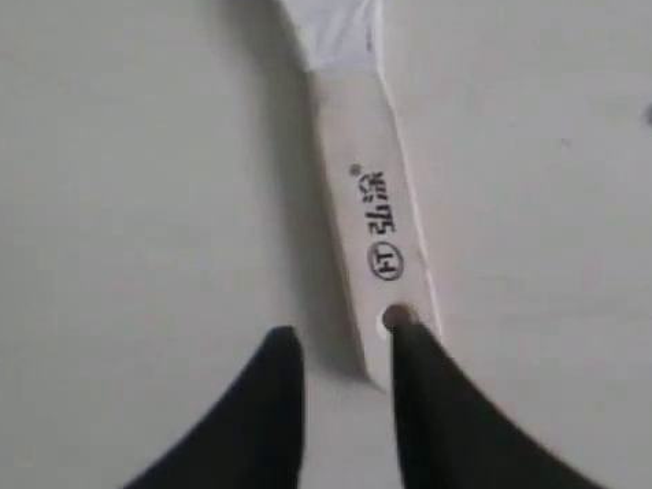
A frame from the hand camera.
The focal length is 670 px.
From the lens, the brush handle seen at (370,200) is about 192 mm away.
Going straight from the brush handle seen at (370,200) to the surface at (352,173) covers 9 mm.
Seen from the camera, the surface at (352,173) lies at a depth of 190 mm.
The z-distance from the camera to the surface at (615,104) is 201 mm.
